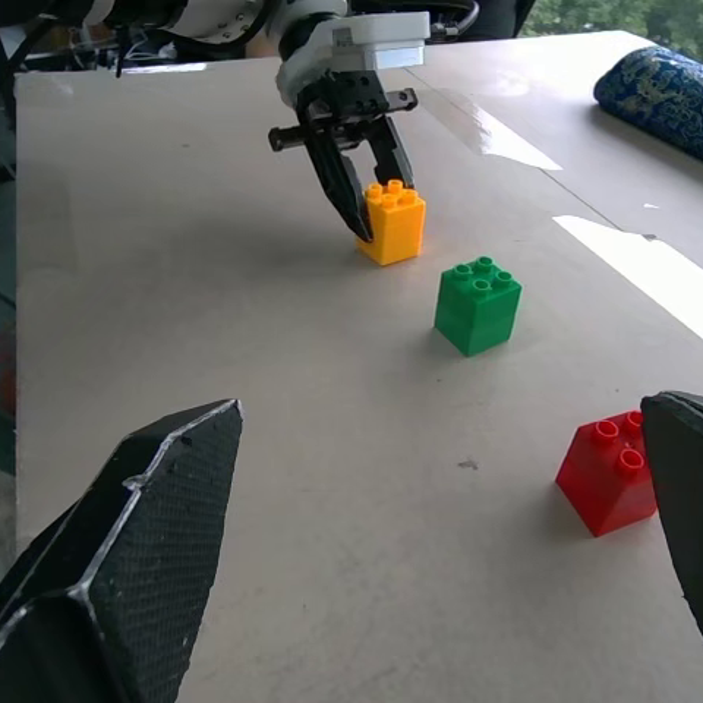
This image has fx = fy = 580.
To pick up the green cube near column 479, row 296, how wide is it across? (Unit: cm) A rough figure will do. 4 centimetres
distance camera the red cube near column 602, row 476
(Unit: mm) 212 millimetres
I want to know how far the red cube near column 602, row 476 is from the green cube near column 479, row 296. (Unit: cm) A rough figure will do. 10 centimetres
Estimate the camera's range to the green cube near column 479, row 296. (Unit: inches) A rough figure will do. 11 inches
